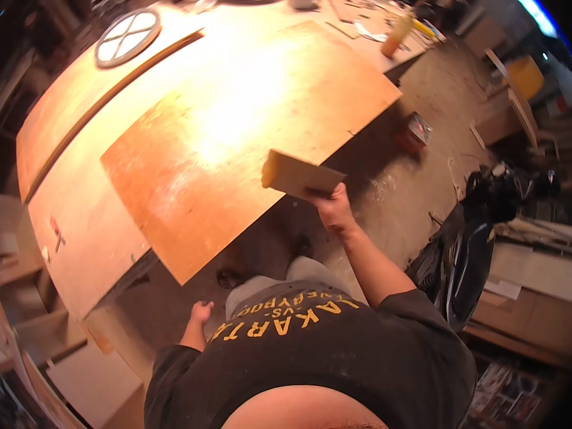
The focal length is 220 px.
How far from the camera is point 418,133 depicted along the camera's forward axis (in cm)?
144.0

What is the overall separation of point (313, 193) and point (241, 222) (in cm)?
31.9

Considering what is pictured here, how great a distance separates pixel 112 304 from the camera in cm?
119.8

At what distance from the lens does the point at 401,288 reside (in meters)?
0.374

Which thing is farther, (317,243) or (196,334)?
(317,243)

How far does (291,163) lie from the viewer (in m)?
0.357

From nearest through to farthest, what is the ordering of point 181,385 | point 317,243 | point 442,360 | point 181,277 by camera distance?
point 442,360
point 181,385
point 181,277
point 317,243

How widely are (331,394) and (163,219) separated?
671 millimetres

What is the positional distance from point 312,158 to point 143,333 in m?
1.785

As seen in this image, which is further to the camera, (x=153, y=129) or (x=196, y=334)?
(x=153, y=129)

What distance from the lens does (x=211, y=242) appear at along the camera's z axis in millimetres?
650

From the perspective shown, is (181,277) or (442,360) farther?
(181,277)

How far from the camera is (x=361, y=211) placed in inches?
66.10

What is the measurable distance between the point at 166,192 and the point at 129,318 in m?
1.384

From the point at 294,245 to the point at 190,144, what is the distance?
3.115 feet

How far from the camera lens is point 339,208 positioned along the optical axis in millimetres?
390

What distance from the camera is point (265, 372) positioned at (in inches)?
7.33

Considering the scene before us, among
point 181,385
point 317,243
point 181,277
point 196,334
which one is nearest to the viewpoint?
point 181,385

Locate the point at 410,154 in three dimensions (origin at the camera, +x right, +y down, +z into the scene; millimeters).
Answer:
(1084, -514, 1638)

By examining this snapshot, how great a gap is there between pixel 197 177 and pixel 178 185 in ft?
0.226

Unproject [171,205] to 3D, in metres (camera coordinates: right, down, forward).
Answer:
(-0.365, -0.030, 0.638)

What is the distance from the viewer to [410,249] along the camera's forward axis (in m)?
1.625

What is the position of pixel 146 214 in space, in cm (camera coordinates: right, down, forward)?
(-46.4, 0.0, 62.8)
